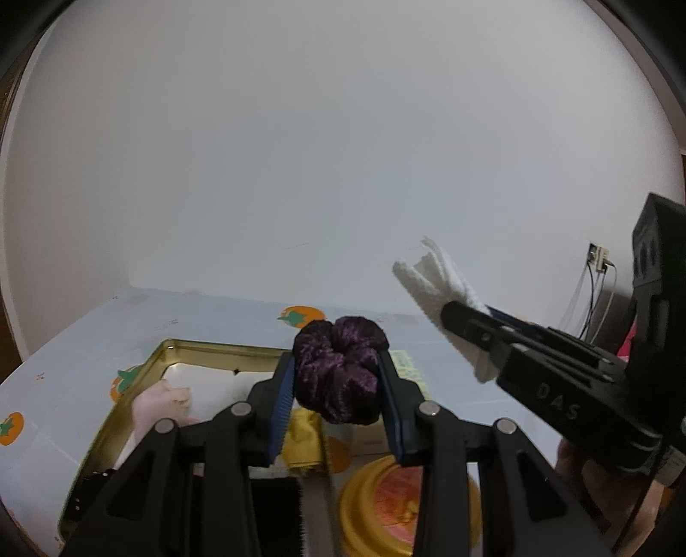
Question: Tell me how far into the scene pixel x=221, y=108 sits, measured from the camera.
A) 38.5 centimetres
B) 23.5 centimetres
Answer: A) 38.5 centimetres

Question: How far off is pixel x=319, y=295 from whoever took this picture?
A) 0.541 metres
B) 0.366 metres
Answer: A) 0.541 metres

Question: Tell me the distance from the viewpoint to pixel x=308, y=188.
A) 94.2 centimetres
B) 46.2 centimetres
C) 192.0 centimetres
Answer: B) 46.2 centimetres

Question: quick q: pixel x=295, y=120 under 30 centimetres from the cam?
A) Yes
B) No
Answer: B) No

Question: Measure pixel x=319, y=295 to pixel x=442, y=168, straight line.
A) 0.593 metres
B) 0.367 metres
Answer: B) 0.367 metres

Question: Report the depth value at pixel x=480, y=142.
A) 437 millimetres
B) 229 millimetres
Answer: A) 437 millimetres

